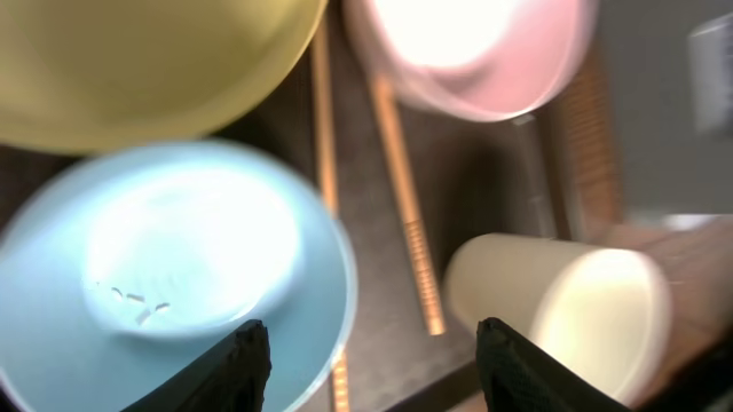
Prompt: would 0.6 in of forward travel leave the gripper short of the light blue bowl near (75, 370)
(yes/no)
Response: yes

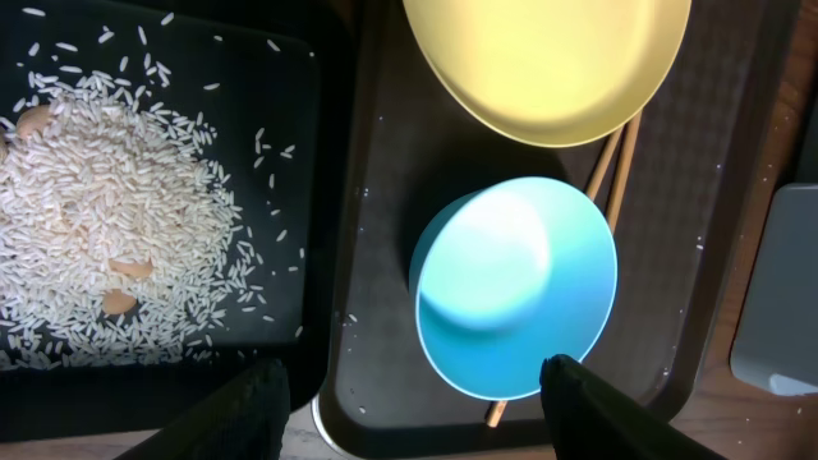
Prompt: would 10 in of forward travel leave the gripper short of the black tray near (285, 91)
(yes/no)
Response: no

